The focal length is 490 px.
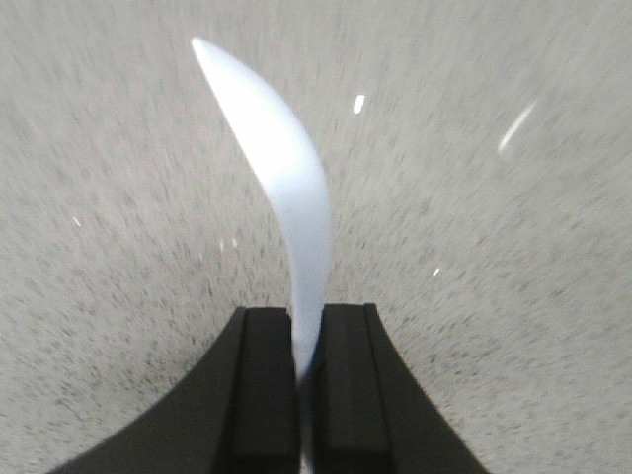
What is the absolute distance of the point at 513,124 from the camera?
0.346 meters

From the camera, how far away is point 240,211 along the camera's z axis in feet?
1.019

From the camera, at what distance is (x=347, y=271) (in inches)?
11.89

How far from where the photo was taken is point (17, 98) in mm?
333

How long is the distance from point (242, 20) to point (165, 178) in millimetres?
138

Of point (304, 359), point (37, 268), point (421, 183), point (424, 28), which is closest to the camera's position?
point (304, 359)

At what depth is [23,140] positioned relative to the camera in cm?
32.2

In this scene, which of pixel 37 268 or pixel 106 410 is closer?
pixel 106 410

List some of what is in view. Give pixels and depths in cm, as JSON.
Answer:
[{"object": "spoon", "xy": [287, 189], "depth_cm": 10.1}]

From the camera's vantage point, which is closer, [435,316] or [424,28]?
[435,316]

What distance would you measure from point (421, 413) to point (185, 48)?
1.092 ft

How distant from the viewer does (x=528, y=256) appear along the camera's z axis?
0.311 m

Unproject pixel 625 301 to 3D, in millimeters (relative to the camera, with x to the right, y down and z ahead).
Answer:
(199, 52, 304)

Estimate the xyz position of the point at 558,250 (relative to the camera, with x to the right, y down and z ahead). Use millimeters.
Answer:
(163, 21, 314)

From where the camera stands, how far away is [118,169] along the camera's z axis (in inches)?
12.51

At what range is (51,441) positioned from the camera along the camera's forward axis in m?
0.264

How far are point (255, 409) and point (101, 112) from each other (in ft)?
0.984

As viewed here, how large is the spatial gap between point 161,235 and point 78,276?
0.053 m
